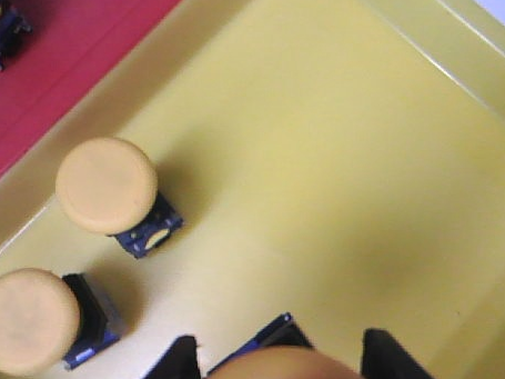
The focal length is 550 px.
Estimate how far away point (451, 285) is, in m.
0.287
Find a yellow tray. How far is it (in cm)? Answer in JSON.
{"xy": [374, 161], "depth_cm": 29.8}
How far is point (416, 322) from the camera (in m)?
0.284
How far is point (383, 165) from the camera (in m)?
0.297
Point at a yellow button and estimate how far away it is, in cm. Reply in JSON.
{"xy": [105, 183], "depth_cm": 21.5}
